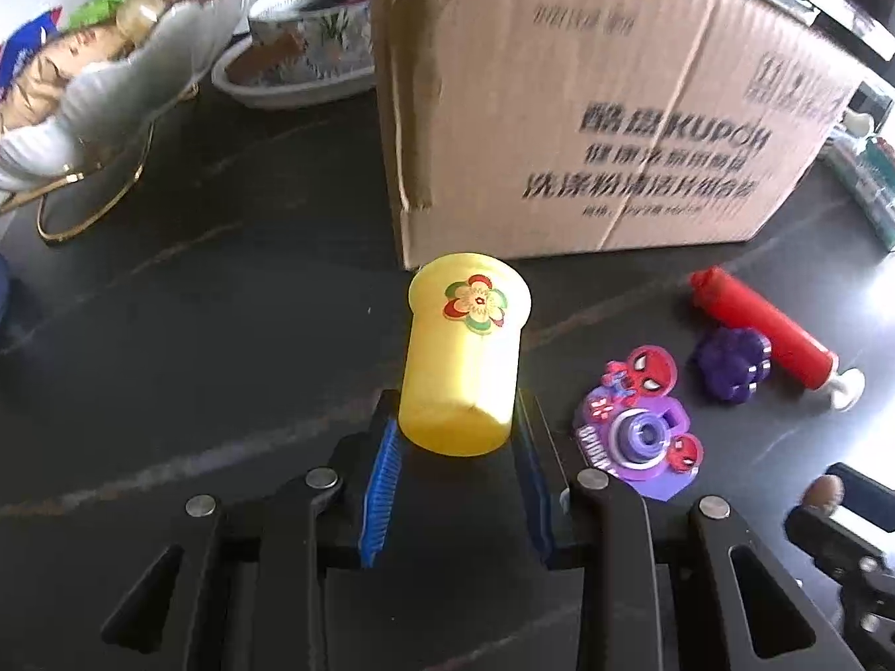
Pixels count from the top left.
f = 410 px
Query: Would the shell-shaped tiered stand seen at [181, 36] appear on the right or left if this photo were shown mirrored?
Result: Right
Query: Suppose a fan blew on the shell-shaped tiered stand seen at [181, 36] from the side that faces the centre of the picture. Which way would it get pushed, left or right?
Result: Left
